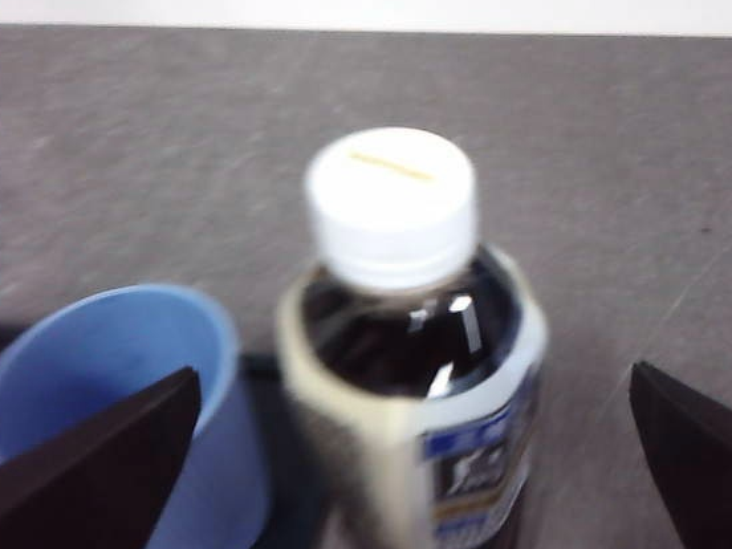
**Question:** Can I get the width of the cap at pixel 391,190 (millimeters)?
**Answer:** 32 mm wide.

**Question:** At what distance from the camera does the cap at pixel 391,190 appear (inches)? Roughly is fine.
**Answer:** Depth: 4 in.

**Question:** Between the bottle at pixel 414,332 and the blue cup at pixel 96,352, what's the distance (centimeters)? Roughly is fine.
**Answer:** 17 cm or so.

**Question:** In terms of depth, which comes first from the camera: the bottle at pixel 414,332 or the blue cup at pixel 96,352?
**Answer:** The closer one is the bottle.

